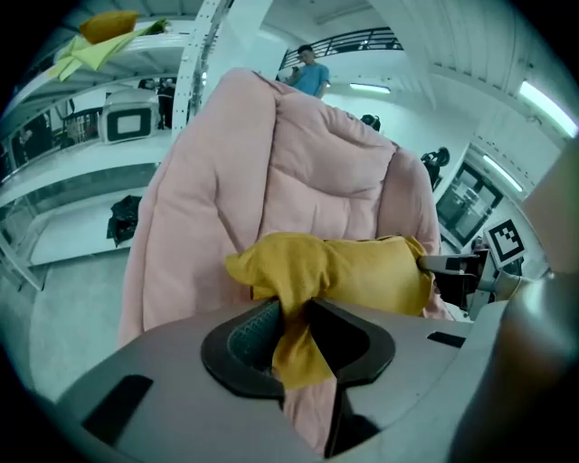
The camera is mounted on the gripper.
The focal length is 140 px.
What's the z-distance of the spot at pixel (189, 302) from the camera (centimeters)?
approximately 10.6 centimeters
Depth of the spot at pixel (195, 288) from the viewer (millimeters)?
approximately 117 millimeters
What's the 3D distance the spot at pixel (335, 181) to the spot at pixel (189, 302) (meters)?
approximately 0.347 meters
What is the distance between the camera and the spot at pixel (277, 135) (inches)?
approximately 9.9 inches
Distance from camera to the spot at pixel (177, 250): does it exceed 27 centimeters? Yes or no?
no
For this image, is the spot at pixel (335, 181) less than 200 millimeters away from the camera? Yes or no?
no
